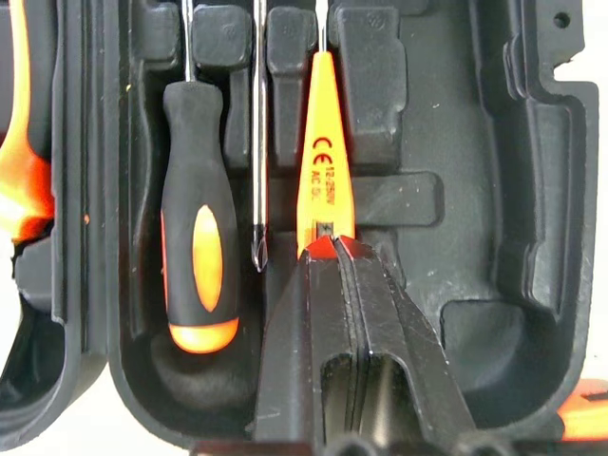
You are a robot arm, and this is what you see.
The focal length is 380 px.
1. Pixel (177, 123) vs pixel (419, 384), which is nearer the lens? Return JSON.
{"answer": "pixel (419, 384)"}
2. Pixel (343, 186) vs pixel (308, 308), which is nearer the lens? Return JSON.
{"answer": "pixel (308, 308)"}
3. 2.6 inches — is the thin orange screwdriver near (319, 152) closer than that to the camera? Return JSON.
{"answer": false}
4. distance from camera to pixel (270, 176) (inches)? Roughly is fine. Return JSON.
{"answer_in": 5}
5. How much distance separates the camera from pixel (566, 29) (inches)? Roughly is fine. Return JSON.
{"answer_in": 4}
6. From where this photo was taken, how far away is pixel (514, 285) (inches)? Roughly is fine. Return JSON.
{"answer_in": 5}
